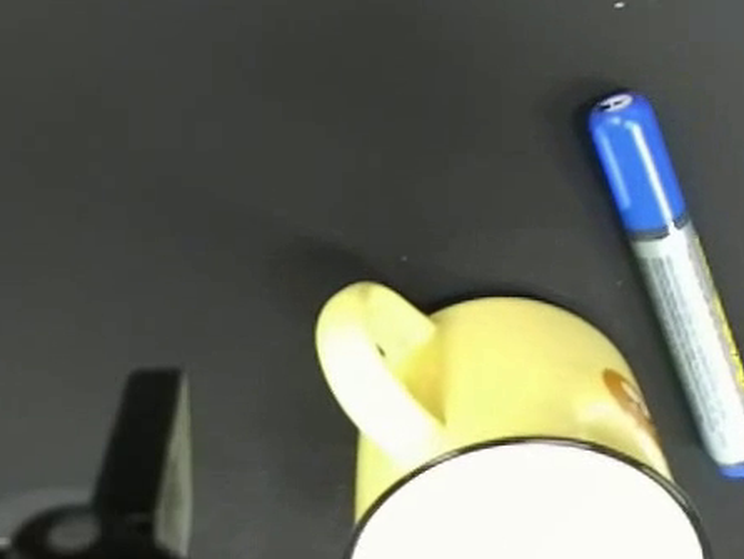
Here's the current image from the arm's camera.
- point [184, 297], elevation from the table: 0.000 m
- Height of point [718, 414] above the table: 0.017 m
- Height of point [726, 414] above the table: 0.017 m
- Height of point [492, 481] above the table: 0.087 m
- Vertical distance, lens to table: 0.331 m
